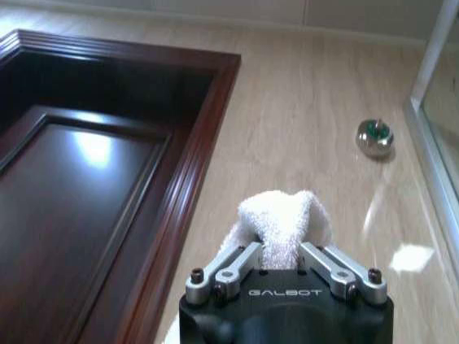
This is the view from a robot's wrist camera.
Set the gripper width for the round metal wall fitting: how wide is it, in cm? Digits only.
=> 9.2
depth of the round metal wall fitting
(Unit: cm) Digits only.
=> 68.4
